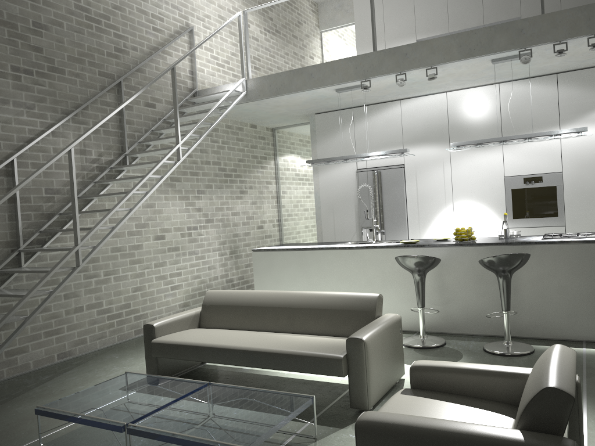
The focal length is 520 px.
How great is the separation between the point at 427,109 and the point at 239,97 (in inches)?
106

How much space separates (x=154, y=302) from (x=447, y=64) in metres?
4.64

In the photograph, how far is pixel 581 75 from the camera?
6484 millimetres

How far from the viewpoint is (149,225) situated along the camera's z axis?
666 cm

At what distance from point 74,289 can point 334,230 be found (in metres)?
4.04

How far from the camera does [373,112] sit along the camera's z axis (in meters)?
7.83

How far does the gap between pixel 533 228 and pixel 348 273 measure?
2681mm

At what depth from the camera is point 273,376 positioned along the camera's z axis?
452cm

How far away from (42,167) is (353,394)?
315cm

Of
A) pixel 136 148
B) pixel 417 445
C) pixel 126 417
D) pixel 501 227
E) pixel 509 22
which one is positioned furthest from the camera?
pixel 501 227

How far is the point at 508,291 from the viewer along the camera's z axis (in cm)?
478

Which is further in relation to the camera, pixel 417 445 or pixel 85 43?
pixel 85 43

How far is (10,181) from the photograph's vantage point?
507cm

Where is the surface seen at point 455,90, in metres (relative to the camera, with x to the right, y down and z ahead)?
(2.23, -1.88, 7.28)

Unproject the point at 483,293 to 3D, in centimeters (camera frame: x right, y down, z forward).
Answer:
(193, 73, 536)

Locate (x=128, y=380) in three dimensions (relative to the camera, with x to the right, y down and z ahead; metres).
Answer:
(-1.25, 1.17, 3.82)

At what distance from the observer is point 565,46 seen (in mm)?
5478

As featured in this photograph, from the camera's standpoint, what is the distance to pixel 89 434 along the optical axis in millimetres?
3510

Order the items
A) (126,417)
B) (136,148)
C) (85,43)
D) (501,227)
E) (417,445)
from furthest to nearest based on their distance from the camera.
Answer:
(501,227)
(136,148)
(85,43)
(126,417)
(417,445)

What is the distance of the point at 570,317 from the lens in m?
4.98

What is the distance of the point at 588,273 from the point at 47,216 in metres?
5.43

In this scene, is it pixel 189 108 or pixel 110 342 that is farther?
pixel 189 108

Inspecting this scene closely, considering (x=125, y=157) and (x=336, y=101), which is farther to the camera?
(x=336, y=101)
